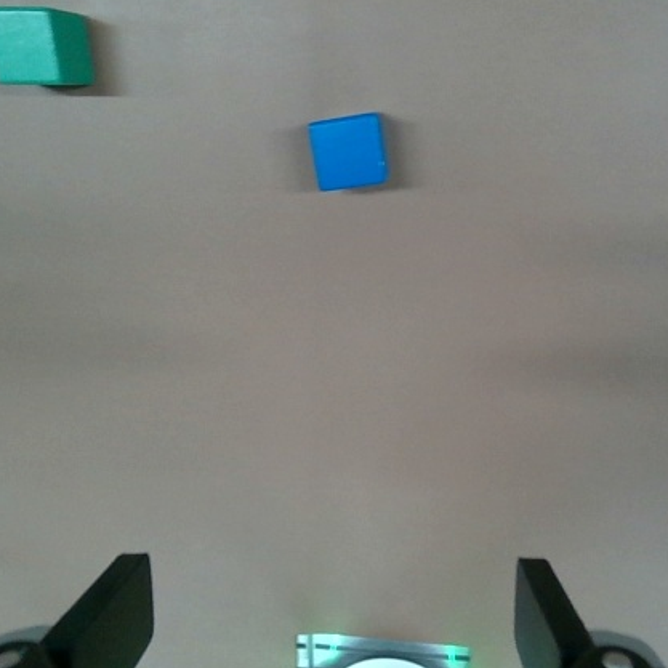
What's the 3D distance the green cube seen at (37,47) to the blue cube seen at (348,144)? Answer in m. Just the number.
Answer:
0.229
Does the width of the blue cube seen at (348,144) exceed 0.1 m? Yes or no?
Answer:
no
